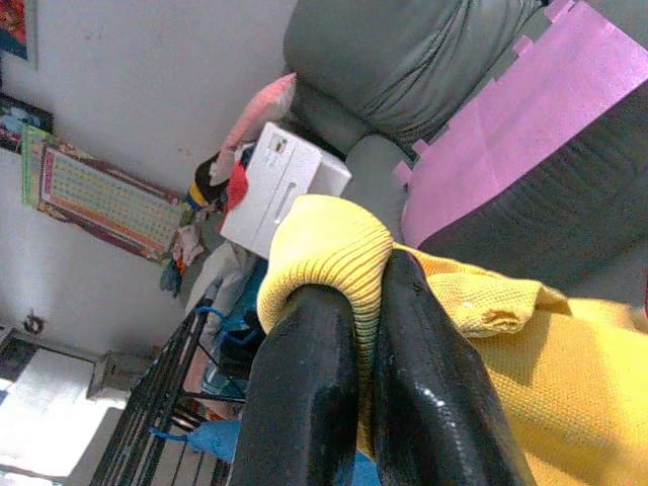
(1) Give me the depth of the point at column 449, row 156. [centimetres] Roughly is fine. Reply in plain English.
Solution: Its depth is about 97 cm.
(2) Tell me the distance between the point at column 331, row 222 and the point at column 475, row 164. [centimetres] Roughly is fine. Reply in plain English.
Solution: About 85 cm.
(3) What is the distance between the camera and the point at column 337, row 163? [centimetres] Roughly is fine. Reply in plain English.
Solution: Its depth is about 123 cm.
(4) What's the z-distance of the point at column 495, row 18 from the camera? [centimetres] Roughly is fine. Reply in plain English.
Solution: Maybe 102 cm.
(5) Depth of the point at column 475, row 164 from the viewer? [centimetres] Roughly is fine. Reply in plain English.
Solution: Depth: 86 cm.
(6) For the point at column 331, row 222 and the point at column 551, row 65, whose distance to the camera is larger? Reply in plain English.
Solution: I'd go with the point at column 551, row 65.
